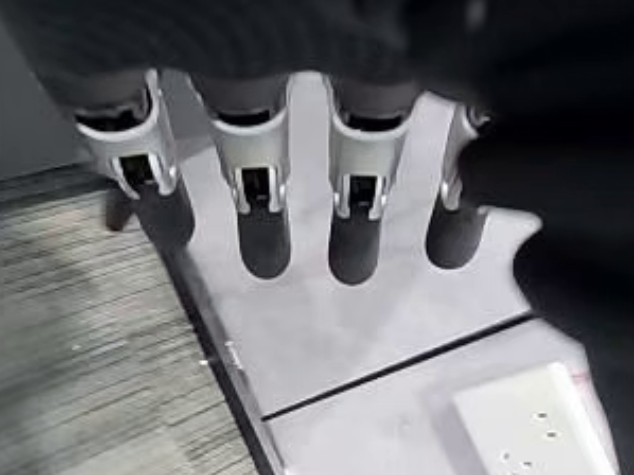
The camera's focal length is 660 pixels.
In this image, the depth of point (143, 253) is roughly 735 mm.
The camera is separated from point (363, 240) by 189 mm.
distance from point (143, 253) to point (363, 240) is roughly 583 mm
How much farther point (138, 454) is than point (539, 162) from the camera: 579 mm.
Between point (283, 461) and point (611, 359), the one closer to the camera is point (611, 359).
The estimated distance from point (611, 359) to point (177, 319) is 684 mm.
